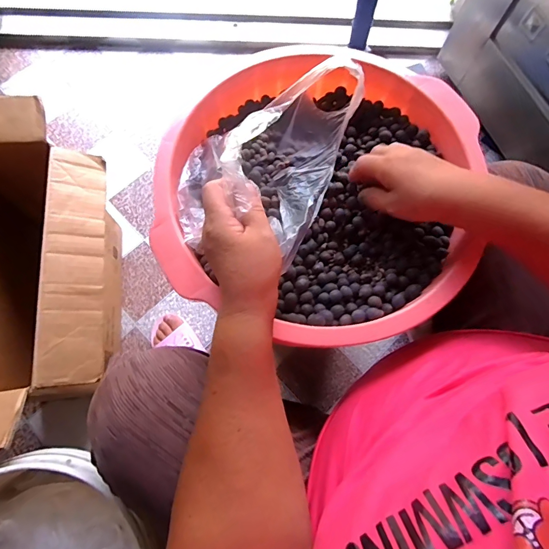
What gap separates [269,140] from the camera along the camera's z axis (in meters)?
0.49

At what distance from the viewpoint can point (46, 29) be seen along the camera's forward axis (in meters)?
1.04

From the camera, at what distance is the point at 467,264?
1.286 feet

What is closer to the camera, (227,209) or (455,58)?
(227,209)

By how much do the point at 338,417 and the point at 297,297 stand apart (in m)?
0.13

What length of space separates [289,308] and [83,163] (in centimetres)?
44.1

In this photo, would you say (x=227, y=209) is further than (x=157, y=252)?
No

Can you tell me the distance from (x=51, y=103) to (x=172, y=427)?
102.5 cm

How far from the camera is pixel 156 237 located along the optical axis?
1.326 ft

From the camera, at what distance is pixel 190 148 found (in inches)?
18.06

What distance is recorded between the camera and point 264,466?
291 mm

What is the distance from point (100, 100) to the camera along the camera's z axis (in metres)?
1.03

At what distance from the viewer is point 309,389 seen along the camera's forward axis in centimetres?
80.2

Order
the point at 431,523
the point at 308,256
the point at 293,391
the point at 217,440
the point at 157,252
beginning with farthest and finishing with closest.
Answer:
the point at 293,391, the point at 308,256, the point at 157,252, the point at 217,440, the point at 431,523

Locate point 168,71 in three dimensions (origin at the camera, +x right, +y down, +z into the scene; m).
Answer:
(-0.284, -0.544, 1.037)

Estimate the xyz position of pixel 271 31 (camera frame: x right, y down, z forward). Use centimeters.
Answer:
(-0.9, -66.1, 105.2)

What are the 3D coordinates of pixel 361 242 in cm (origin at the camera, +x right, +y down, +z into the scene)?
(10.7, -3.9, 47.7)

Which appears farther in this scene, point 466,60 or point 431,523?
point 466,60

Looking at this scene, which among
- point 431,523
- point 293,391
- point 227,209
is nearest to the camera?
point 431,523

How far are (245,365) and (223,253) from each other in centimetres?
9.3

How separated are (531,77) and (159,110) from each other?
86.6cm

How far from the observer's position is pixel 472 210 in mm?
354

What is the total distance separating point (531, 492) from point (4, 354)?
0.77 m
